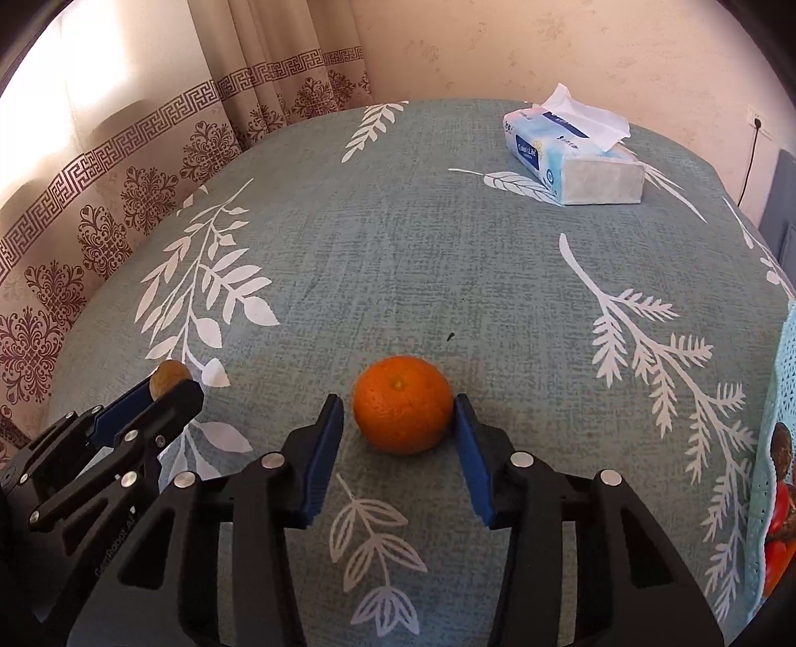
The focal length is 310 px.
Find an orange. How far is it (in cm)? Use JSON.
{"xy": [402, 400], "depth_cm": 10.6}
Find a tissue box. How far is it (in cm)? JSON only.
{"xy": [581, 173], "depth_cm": 17.6}
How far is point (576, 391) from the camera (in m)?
0.121
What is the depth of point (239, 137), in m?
0.461
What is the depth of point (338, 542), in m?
0.101
